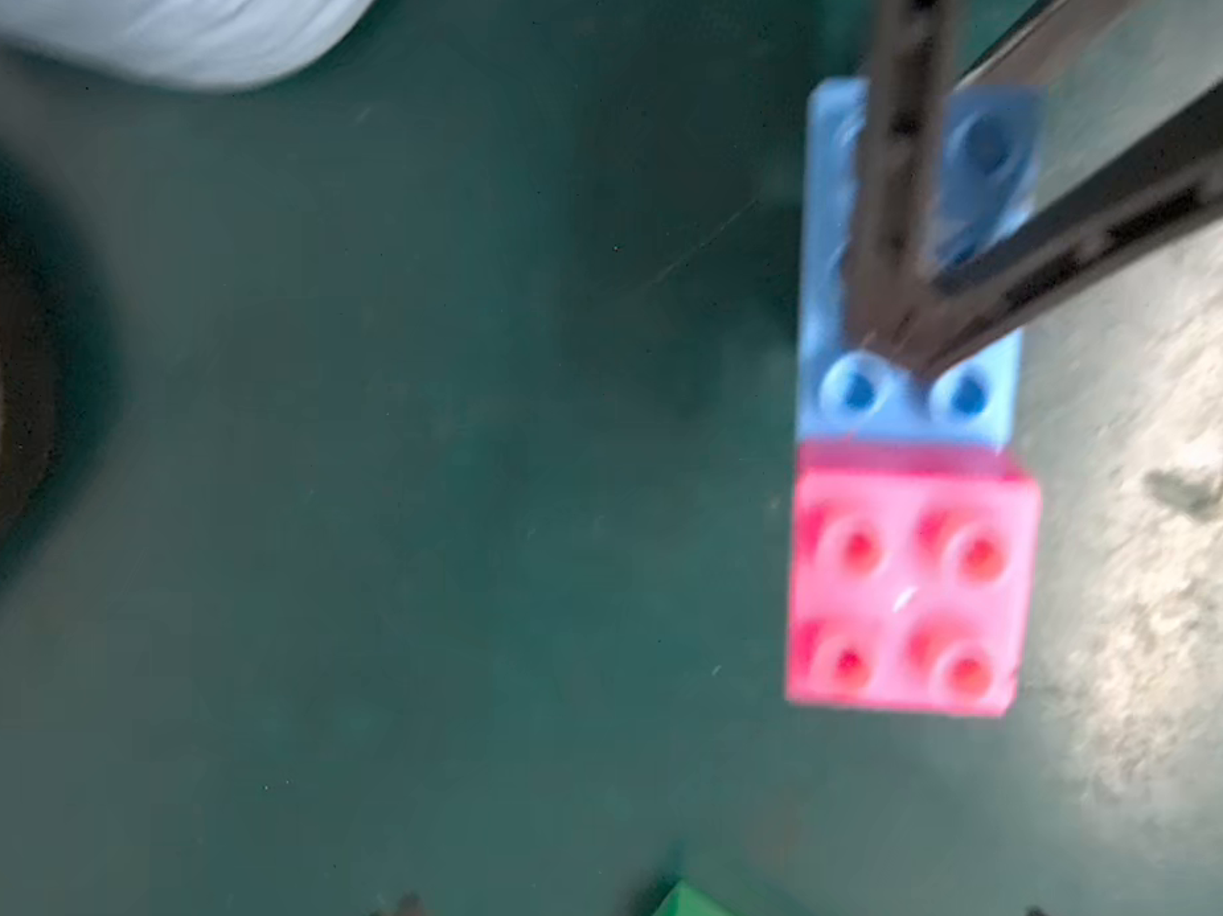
For the pink brick, is its width over 0.8 inches? (yes/no)
yes

What's the range from the camera to the pink brick?
Around 4.8 inches.

